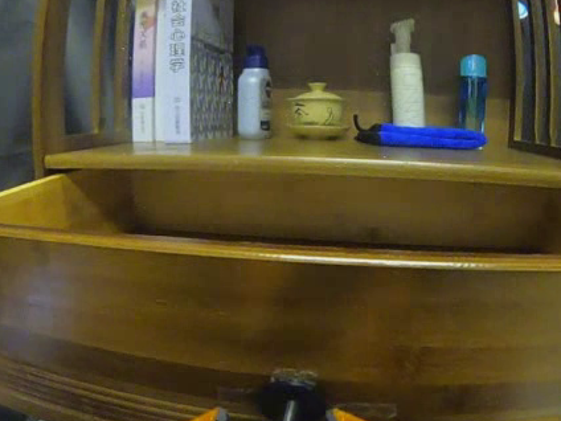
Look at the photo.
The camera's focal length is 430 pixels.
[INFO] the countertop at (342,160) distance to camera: 31.5 cm
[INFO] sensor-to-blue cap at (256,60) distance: 51.8 cm
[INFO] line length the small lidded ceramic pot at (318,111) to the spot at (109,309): 42.9 cm
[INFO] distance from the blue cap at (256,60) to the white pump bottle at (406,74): 19.8 cm
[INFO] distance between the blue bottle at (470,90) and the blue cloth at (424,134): 12.3 cm
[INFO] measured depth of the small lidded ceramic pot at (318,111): 52.6 cm
